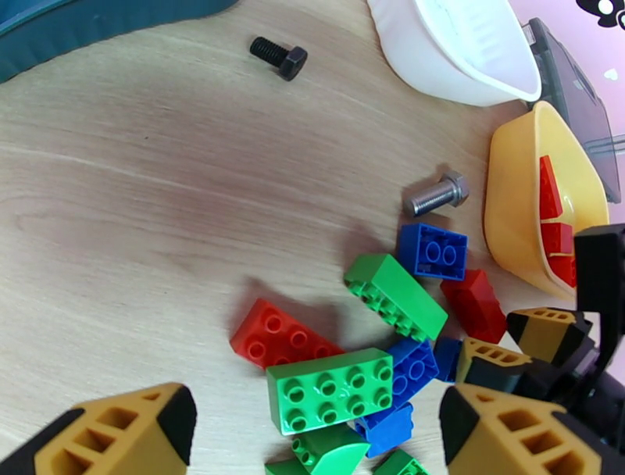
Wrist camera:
The green brick at (328, 387) is located six centimetres from the end effector's fingertips.
